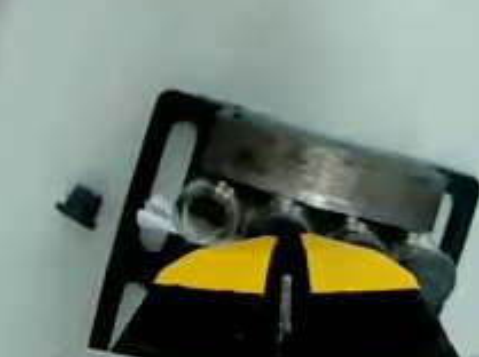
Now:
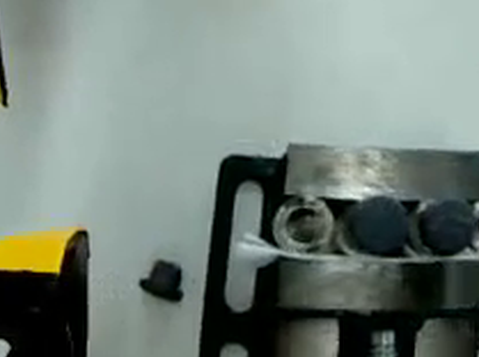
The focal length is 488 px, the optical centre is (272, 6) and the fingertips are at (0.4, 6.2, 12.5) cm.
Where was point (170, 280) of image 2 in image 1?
[86, 208]
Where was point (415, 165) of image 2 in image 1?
[361, 169]
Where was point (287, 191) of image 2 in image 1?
[204, 165]
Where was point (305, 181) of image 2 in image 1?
[225, 161]
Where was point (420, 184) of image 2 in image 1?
[358, 192]
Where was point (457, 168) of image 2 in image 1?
[405, 185]
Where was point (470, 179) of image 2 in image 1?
[416, 199]
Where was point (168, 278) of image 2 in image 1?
[84, 206]
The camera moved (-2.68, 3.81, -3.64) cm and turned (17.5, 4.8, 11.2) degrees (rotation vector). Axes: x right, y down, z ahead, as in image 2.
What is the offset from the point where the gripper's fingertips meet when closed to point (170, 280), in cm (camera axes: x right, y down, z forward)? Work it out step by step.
Match in image 1: (86, 208)
Lens distortion: significant, but it mostly cancels in the depth
Corrected for the turn = (86, 208) rotated by (-17.5, -4.8, -11.2) degrees = (61, 478)
Shift in y = 478 - 280 = 198 px
Pixels from centre = 478 - 6 = 472 px
Depth = (focal length · move down - pixels from centre · move ahead) / shift = (488 · 3.81 - 472 · (-3.64)) / 198 = (1859.28 - (-1718.08)) / 198 = 3577.36 / 198 = 18.1 cm
Right of the camera ≈ -4.3 cm
Down from the camera ≈ 11.7 cm
From the fingertips = (right, down, depth) - fingertips = (-4.3, 11.7, 18.1) - (0.4, 6.2, 12.5) = (-4.7, 5.5, 5.6) cm
Between the fingers? no
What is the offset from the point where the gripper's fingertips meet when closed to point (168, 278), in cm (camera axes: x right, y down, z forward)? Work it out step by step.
Match in image 1: (84, 206)
Lens distortion: significant, but it mostly cancels in the depth
Corrected for the turn = (84, 206) rotated by (-17.5, -4.8, -11.2) degrees = (58, 475)
Shift in y = 475 - 278 = 197 px
Pixels from centre = 475 - 6 = 469 px
Depth = (focal length · move down - pixels from centre · move ahead) / shift = (488 · 3.81 - 469 · (-3.64)) / 197 = (1859.28 - (-1707.16)) / 197 = 3566.44 / 197 = 18.1 cm
Right of the camera ≈ -4.4 cm
Down from the camera ≈ 11.6 cm
From the fingertips = (right, down, depth) - fingertips = (-4.4, 11.6, 18.1) - (0.4, 6.2, 12.5) = (-4.8, 5.4, 5.6) cm
Between the fingers? no
